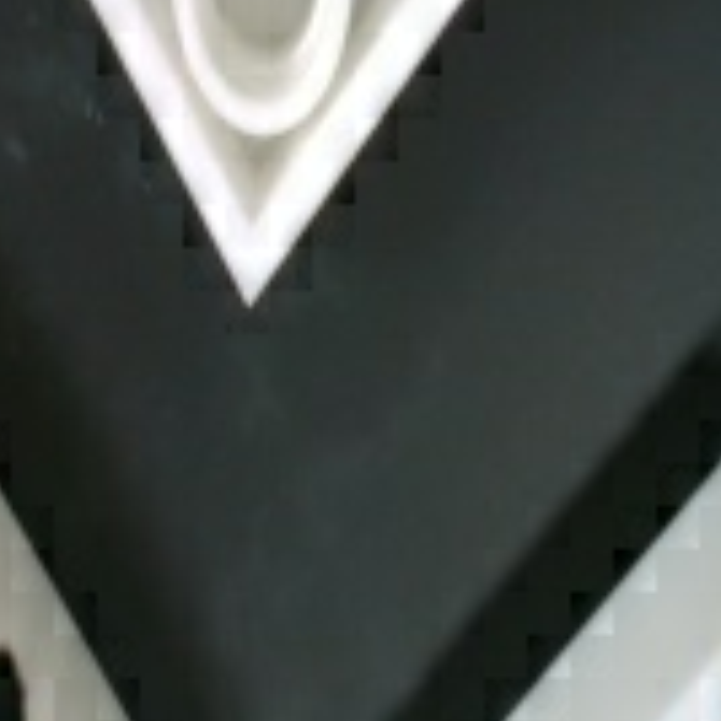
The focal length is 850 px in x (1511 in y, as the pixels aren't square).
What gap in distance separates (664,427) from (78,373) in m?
0.136

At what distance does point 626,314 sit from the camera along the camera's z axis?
7.79 inches

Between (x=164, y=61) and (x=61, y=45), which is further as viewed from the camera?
(x=61, y=45)

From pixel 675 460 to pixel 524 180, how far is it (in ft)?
0.178

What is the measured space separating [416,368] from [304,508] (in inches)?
1.28

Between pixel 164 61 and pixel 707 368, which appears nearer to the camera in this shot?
pixel 164 61

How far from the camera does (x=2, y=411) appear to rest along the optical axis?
7.48 inches

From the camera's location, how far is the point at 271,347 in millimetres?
192

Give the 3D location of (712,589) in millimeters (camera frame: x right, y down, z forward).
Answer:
(77, 28, 193)

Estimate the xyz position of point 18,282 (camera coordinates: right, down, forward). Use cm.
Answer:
(-7.5, -1.0, 18.4)

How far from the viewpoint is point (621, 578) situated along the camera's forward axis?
211mm

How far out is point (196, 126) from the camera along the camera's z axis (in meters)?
0.148

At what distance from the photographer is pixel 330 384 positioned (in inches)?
7.69

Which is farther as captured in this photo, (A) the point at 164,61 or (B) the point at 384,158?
(B) the point at 384,158

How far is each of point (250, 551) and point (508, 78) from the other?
0.085 m

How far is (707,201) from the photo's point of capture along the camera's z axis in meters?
0.194

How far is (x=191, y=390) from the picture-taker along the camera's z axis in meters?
0.193

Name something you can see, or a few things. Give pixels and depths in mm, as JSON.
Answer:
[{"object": "panel", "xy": [255, 201], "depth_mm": 157}]
